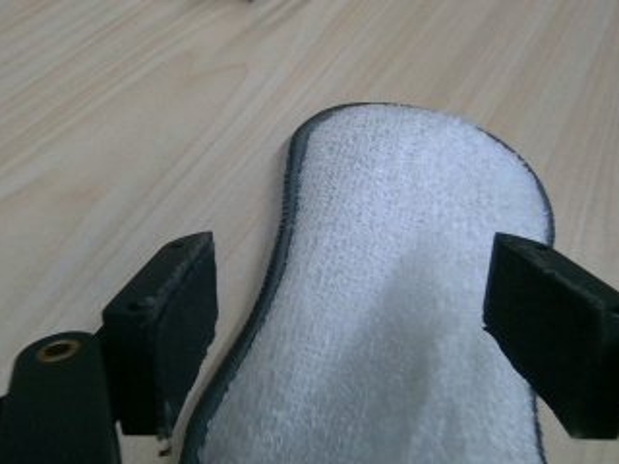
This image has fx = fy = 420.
<question>How far does the spot at x=399, y=271 lie from the point of view of this shot? Tell me briefly.</question>
<answer>That's 14.7 cm.</answer>
<question>How far does the spot at x=438, y=209 lie from the point of view of this shot? Tell me briefly.</question>
<answer>That's 15.8 cm.</answer>
<question>How far does the spot at x=442, y=261 lie from the point of view of this shot? Tell me briefly.</question>
<answer>That's 15.0 cm.</answer>
<question>How far does the spot at x=351, y=387 lie from the point of view of this shot? Tell me briefly.</question>
<answer>That's 12.9 cm.</answer>
<question>How far does the spot at x=378, y=113 lie from the point of view of this shot? Tell me briefly.</question>
<answer>That's 17.5 cm.</answer>
<question>How far does the spot at x=12, y=250 lie from the point of view of this shot? Tell me briefly.</question>
<answer>That's 13.2 cm.</answer>
<question>Depth reading at the spot at x=93, y=410? Tell me briefly.</question>
<answer>Looks like 5.2 cm.</answer>
<question>how far the spot at x=378, y=113 from the spot at x=442, y=261
Tell me briefly.</question>
<answer>My estimate is 6.8 cm.</answer>
